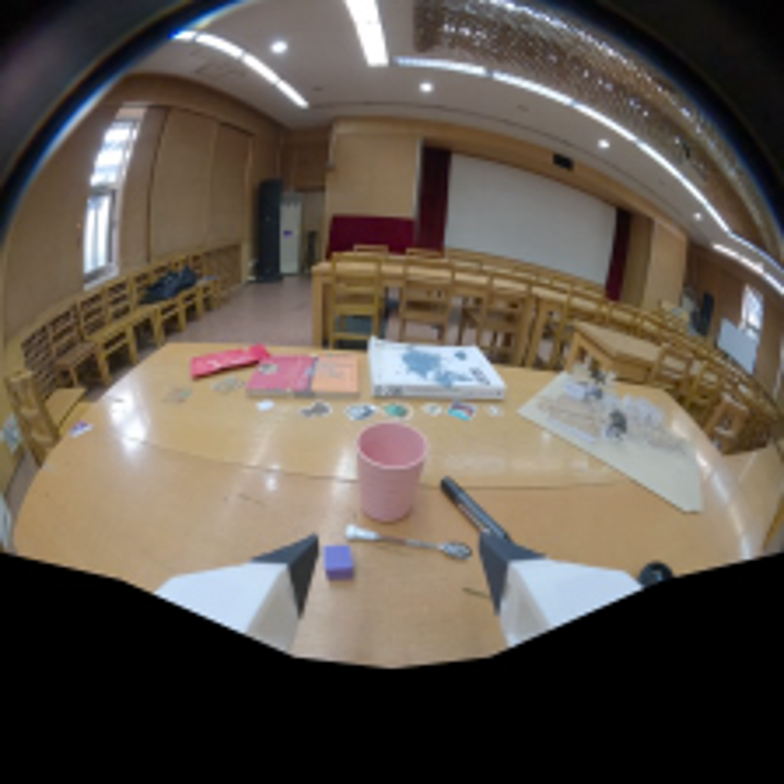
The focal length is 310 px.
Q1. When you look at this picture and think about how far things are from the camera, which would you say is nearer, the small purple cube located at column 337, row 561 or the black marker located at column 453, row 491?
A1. The small purple cube, I think.

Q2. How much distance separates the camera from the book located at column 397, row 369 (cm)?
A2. Approximately 64.3 cm.

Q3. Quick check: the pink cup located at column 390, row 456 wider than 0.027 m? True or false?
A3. True

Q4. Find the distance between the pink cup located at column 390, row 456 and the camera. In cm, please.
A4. It's about 38.4 cm away.

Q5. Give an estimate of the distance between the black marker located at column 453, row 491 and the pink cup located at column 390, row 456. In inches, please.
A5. Somewhere around 3.8 in.

